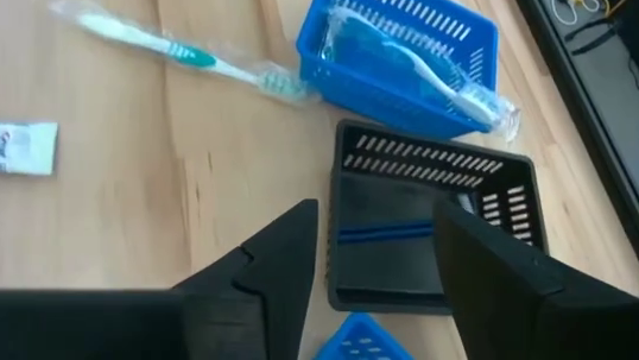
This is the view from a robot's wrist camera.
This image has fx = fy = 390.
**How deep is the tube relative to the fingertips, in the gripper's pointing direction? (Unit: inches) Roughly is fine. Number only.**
4

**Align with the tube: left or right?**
left

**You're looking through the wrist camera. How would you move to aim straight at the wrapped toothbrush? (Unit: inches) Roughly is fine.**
left by 5, up by 1

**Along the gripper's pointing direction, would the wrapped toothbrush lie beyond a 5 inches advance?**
yes

